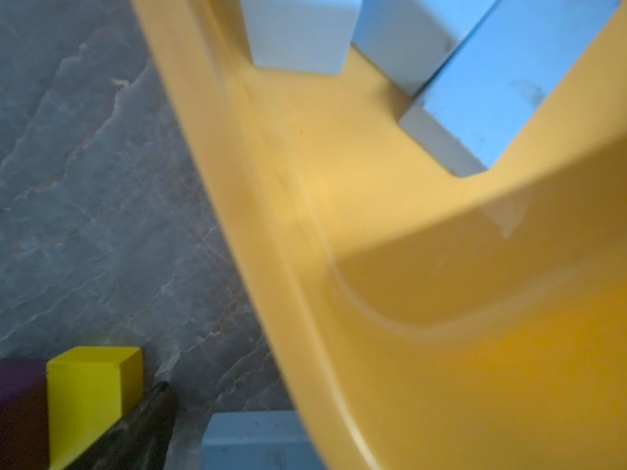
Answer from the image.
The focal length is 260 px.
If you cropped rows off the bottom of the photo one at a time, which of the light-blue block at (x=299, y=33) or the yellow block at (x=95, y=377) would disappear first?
the yellow block
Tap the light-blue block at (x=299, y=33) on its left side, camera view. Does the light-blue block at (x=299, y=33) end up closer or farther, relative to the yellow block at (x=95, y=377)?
farther
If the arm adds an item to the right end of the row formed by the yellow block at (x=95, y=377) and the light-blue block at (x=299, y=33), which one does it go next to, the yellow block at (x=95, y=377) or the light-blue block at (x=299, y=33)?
the light-blue block
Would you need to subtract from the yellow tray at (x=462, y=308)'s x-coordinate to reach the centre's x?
yes
